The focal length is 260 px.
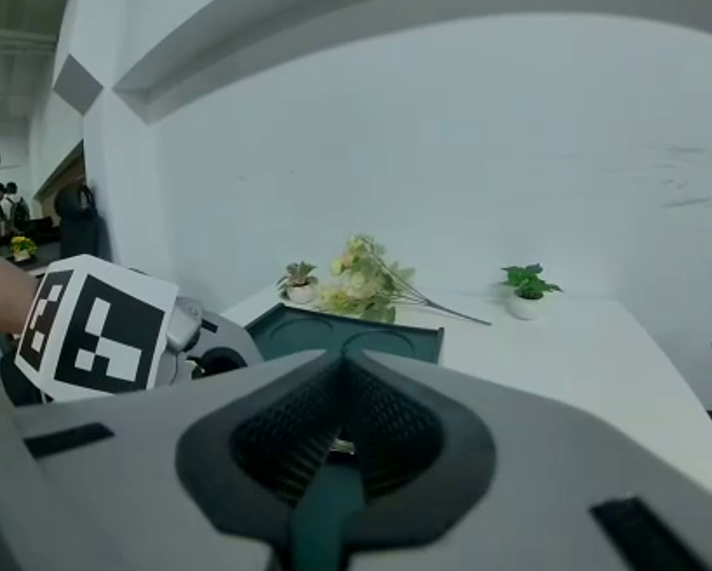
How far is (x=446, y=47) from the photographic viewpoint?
36.0 centimetres

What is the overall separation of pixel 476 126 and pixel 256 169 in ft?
1.819

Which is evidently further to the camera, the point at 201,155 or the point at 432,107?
the point at 201,155

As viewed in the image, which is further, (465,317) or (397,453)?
(465,317)

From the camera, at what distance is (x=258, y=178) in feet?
2.125

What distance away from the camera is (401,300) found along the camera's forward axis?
0.505 metres

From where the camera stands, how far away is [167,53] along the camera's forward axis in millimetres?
494

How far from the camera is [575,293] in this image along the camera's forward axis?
18.10 inches

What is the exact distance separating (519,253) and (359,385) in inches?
19.69

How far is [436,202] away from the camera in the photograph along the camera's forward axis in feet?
1.637

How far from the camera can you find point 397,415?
85 mm

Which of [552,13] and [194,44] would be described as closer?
[552,13]

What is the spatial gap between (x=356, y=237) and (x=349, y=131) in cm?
23.6

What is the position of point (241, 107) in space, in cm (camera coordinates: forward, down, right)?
(58.1, -48.1, -32.4)

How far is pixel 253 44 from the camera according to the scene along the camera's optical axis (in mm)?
491

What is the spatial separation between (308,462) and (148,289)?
0.118m

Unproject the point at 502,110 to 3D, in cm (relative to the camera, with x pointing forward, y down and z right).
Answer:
(37.7, -30.8, 27.6)

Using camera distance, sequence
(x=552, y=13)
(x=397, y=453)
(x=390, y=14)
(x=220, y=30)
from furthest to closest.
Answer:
(x=220, y=30), (x=390, y=14), (x=552, y=13), (x=397, y=453)

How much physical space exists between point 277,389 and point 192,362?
0.444 feet

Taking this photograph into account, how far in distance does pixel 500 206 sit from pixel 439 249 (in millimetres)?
151

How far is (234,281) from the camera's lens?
2.765 feet

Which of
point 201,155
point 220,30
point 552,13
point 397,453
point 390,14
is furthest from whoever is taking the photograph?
point 201,155

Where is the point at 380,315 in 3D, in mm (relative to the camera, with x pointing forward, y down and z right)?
(473, 55, 43)
